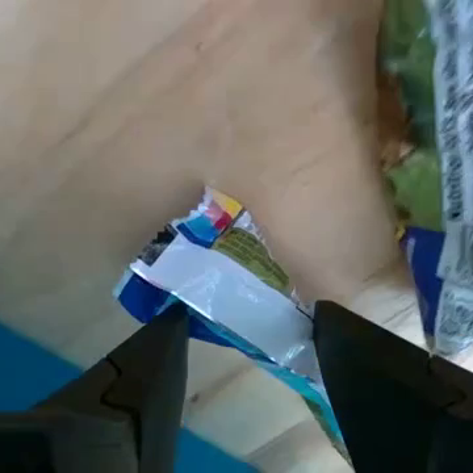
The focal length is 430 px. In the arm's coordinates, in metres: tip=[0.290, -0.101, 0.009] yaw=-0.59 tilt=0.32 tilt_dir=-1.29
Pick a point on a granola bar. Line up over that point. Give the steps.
Granola bar: pixel (218, 277)
Going straight down, the gripper lands at: (247, 315)
Gap right in the image: about -0.008 m
Gap up in the image: about 0.013 m
Image right, in the arm's axes = (cos(yaw), sin(yaw)) = (cos(-0.59), sin(-0.59)) = (0.831, -0.556)
Image up, in the arm's axes = (-sin(yaw), cos(yaw)) = (0.556, 0.831)
Move = gap right * image right + gap up * image up = -0.008 * (0.831, -0.556) + 0.013 * (0.556, 0.831) = (0.001, 0.015) m
Goal = tip + move = (0.290, -0.101) + (0.001, 0.015) = (0.291, -0.086) m
Length of the move = sqrt(0.001^2 + 0.015^2) = 0.015 m
Lined up already (within 0.02 m)? 0.015 < 0.02, so yes
